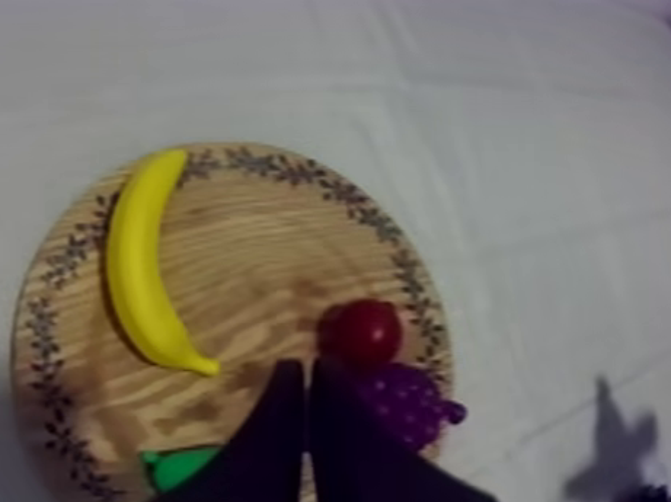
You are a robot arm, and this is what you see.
Do you know how wide the small red fruit is?
1) 0.067 m 2) 0.046 m 3) 0.022 m 4) 0.032 m
Answer:
2
Give me the range from the camera to the yellow banana.
1) 0.723 m 2) 0.345 m
Answer:
2
The round wooden board near column 261, row 245 is how far from the small red fruit near column 364, row 332?
1) 0.103 m 2) 0.051 m
Answer:
1
